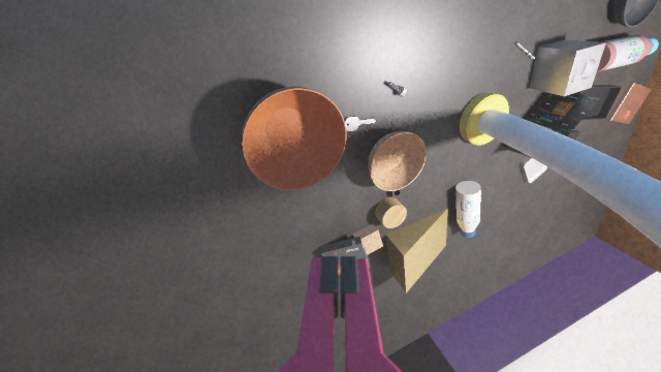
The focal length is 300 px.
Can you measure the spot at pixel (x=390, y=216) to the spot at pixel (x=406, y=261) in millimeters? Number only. 96
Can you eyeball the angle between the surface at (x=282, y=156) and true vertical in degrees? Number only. 57
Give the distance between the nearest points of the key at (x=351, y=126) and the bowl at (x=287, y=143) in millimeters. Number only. 35
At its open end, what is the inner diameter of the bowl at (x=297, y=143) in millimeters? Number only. 129
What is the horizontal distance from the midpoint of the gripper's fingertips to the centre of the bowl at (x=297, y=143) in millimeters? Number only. 65
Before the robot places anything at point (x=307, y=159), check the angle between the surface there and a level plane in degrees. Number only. 43
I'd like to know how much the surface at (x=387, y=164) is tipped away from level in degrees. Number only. 1
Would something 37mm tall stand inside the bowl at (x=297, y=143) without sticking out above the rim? Yes
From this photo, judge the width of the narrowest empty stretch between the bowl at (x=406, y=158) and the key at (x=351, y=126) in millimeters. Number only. 25
